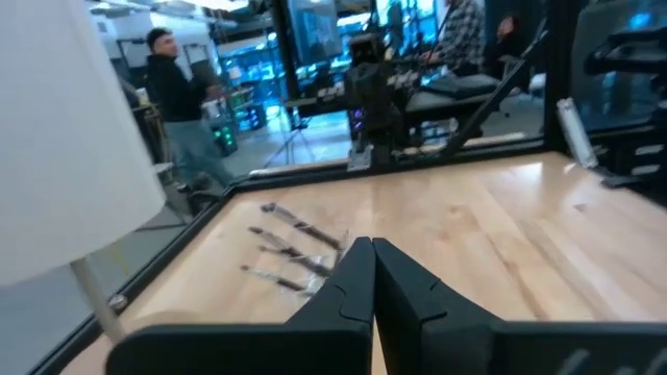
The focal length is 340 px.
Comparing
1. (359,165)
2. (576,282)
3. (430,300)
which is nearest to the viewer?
(430,300)

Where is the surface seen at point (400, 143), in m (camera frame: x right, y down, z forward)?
(0.150, -0.112, 0.788)

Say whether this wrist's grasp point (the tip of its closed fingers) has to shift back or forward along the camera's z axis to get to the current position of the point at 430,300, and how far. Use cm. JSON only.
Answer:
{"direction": "back", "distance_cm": 4.4}

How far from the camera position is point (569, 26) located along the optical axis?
618 millimetres

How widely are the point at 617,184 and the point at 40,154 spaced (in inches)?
27.11

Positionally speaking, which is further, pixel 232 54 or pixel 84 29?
pixel 232 54

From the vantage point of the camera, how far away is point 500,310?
1.094ft

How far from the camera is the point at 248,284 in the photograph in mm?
458

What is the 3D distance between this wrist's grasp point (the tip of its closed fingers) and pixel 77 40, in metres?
0.23

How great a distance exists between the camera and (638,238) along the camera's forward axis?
1.301ft

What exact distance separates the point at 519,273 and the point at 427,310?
0.38m

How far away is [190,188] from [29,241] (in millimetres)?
2663

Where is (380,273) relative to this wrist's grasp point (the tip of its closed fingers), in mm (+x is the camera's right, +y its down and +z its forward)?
(1, 1, -27)

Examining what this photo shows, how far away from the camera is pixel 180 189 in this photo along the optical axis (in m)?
2.66

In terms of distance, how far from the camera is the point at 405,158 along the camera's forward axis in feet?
2.52

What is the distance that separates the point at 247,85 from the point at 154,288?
495.1cm

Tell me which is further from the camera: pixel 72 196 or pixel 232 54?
pixel 232 54

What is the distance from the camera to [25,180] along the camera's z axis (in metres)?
0.19

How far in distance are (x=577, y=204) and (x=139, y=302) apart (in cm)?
64.3

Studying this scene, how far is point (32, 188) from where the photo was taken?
0.638ft

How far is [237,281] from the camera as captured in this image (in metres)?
0.47

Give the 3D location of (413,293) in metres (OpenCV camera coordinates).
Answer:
(0.016, 0.021, 0.069)

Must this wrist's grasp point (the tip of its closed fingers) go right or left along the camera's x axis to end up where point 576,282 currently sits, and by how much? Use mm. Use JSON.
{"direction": "right", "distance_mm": 241}

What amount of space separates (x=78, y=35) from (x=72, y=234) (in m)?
0.13

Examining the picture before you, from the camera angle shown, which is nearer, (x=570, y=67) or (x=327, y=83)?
(x=570, y=67)

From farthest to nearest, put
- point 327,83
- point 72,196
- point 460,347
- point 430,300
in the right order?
point 327,83
point 72,196
point 430,300
point 460,347

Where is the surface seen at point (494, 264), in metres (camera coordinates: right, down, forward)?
(0.189, 0.087, 0.402)
